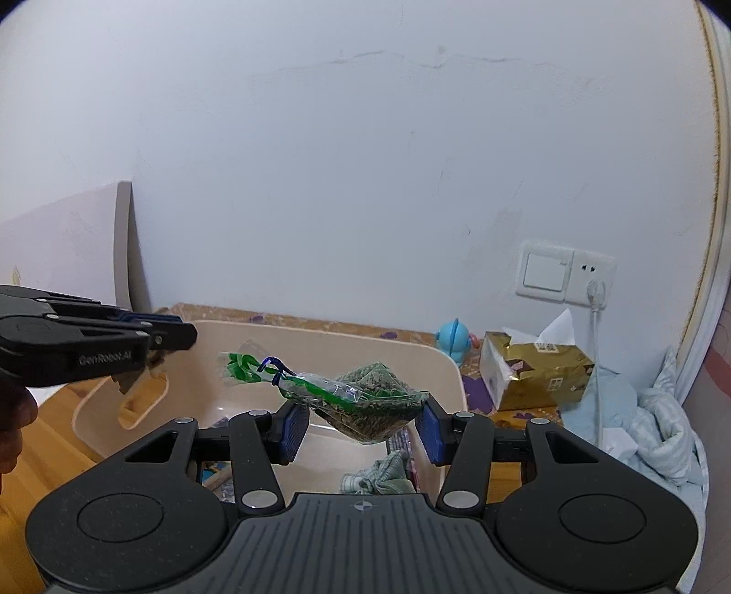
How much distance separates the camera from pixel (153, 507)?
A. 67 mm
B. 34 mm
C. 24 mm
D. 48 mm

D.

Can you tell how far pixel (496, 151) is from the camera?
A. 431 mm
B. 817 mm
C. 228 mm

A.

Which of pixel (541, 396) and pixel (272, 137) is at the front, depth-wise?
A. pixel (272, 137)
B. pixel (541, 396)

B.

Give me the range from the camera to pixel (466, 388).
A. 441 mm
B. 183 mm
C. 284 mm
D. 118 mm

A.

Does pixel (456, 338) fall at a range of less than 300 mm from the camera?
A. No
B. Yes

A.

